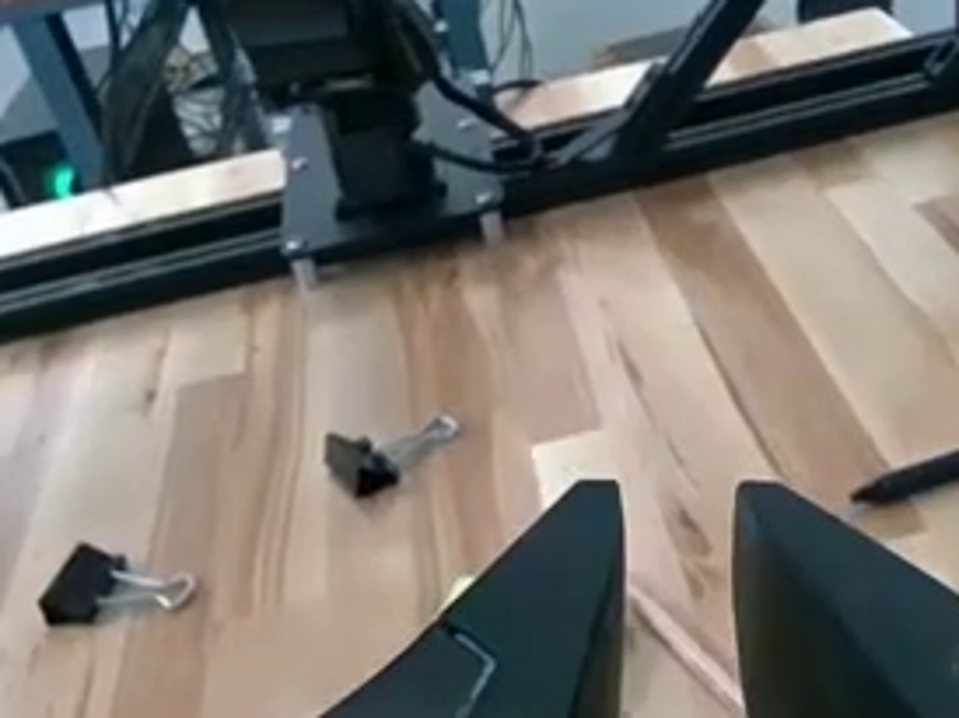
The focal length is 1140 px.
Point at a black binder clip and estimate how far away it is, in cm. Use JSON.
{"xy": [92, 583], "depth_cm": 45.3}
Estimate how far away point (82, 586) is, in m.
0.451
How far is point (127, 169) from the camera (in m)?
1.737
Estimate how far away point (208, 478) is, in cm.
50.6
